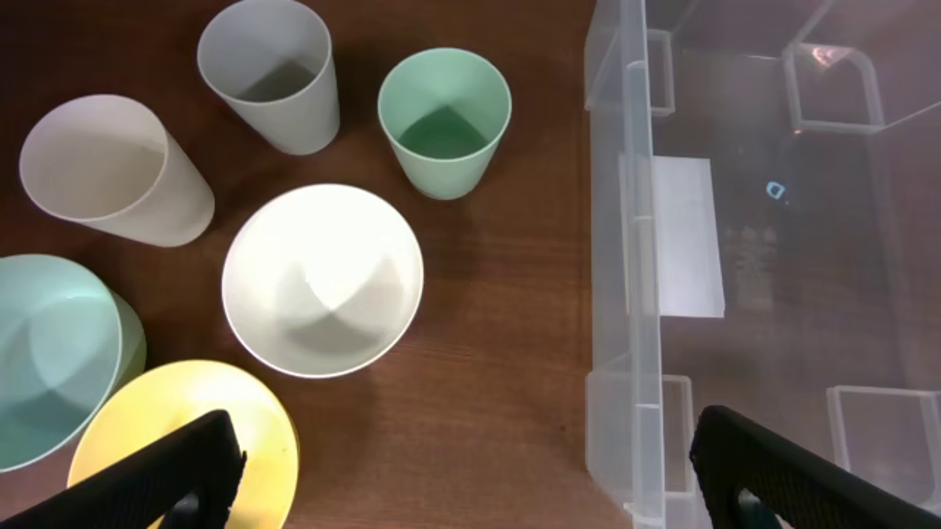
Quick one, camera's view: which side of the white cup at <266, 49> is farther from the gripper, right or left?
Left
To slide the yellow bowl at <187, 388> toward the centre of the photo, which side of it should I push, left or right?
Left
To reach the white cup at <266, 49> from the image centre, should the gripper move away from or towards the image's left edge?
Towards
